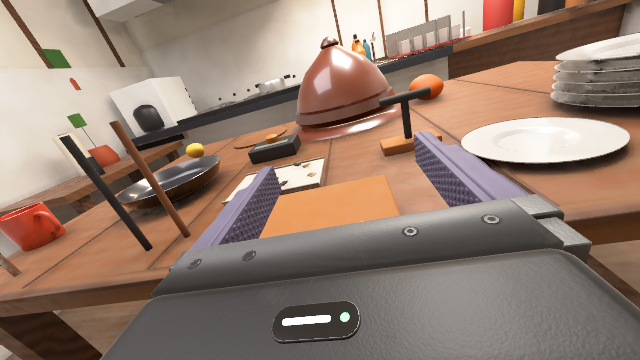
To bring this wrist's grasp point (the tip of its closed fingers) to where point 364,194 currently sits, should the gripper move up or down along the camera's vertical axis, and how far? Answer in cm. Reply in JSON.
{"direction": "down", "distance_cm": 3.1}

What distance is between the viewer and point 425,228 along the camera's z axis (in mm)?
65

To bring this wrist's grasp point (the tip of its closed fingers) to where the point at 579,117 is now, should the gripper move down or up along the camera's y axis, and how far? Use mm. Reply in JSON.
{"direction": "up", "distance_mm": 103}

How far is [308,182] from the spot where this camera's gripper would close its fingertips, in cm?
30.0

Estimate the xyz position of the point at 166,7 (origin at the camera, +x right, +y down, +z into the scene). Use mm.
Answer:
(-1683, -1891, 2541)

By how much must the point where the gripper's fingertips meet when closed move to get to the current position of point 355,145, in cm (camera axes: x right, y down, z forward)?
(7.9, -8.1, 44.8)

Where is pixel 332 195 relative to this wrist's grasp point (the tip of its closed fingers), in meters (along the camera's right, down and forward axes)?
(-0.001, 0.033, 0.124)

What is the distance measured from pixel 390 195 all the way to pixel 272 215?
15.1 cm

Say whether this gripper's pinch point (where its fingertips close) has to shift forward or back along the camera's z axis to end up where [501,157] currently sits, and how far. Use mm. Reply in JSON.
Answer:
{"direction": "forward", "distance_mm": 171}

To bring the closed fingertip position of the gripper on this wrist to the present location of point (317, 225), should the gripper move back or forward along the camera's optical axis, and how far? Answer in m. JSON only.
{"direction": "forward", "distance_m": 0.073}

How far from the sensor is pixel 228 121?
6.842ft

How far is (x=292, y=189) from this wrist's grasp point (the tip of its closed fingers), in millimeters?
296

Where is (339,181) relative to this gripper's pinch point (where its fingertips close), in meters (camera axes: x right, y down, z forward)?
(0.021, 0.016, 0.280)

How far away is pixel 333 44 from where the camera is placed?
31.59 inches

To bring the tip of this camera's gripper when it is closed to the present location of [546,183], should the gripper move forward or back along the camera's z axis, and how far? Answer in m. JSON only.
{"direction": "forward", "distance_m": 0.114}

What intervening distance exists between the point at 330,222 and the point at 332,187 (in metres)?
0.08

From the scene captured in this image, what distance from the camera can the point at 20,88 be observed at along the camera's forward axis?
1686 mm

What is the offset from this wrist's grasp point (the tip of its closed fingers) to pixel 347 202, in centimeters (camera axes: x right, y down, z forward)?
(1.6, 4.0, 9.8)

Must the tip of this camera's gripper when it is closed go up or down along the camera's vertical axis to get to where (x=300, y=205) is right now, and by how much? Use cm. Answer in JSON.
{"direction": "down", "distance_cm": 4.7}

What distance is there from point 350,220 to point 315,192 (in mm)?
93
